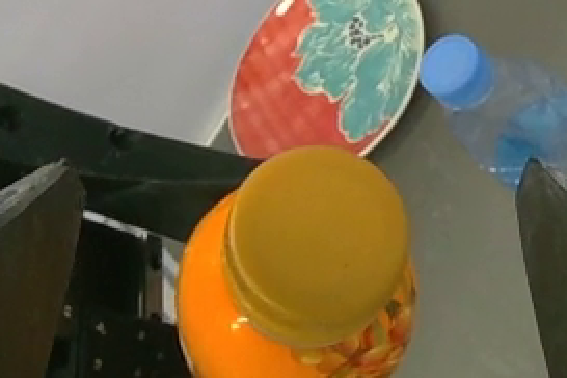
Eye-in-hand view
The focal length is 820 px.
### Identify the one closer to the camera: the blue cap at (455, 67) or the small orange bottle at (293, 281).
The small orange bottle, I think.

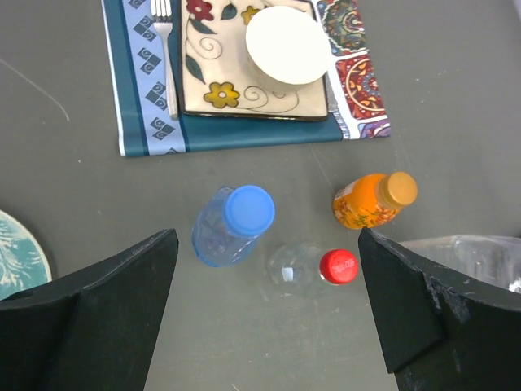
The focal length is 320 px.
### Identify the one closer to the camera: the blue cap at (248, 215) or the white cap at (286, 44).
The blue cap, I think.

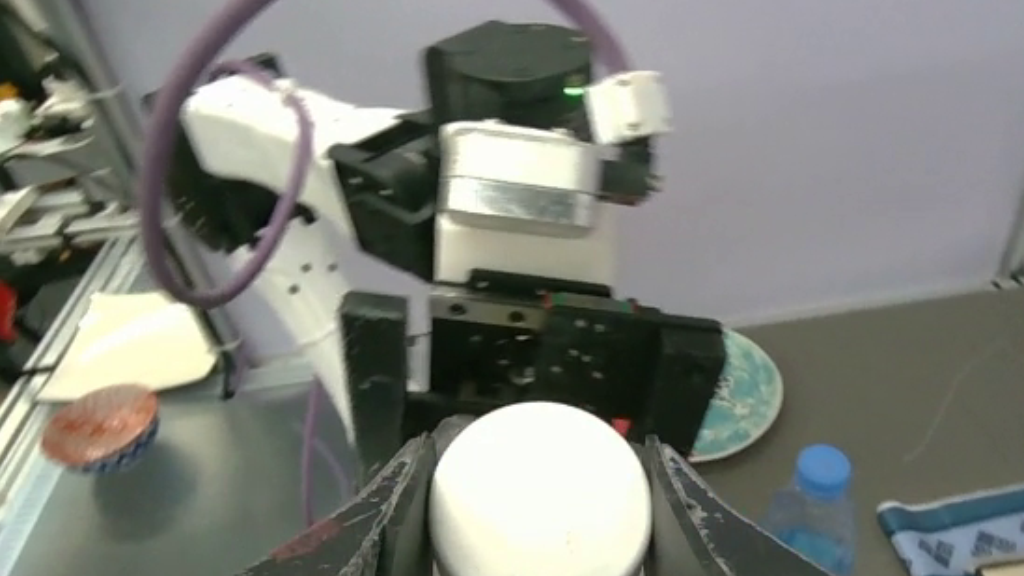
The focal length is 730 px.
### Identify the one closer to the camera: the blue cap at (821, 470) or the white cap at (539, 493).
The white cap, I think.

